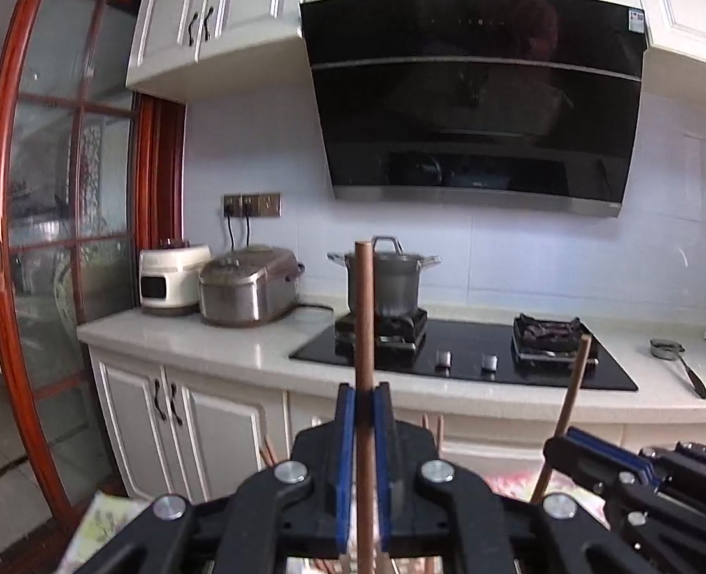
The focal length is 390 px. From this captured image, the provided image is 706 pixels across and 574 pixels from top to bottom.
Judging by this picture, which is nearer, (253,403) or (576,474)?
(576,474)

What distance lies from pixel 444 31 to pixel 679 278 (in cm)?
110.2

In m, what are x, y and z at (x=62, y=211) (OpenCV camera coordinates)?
(-1.040, -0.277, 1.110)

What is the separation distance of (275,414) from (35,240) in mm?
1013

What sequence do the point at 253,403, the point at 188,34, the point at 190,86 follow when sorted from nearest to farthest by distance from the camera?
the point at 253,403 < the point at 188,34 < the point at 190,86

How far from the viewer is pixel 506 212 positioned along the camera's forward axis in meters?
1.178

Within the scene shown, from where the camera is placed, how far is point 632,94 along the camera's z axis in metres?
0.747

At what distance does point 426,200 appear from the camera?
3.833 feet

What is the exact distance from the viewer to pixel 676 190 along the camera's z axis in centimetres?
97.0

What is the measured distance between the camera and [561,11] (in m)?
0.687

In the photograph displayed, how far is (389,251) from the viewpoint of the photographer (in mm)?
1026

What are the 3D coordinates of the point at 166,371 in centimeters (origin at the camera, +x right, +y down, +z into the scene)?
(-50.4, 22.5, 96.1)

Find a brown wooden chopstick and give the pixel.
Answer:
[366,312]

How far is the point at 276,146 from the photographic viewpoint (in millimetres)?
1380

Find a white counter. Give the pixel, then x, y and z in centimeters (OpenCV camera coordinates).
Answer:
(238, 351), at (-28.3, 15.7, 93.4)

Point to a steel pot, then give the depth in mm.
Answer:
(385, 277), 960 mm

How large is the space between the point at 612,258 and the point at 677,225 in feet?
0.966

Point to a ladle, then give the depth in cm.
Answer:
[685,364], 70.5 cm

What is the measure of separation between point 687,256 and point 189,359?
5.196 ft

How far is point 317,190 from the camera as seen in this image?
135.9 centimetres

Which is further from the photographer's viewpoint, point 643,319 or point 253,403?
point 643,319

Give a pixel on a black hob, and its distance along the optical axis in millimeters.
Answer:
[462,357], 895 millimeters
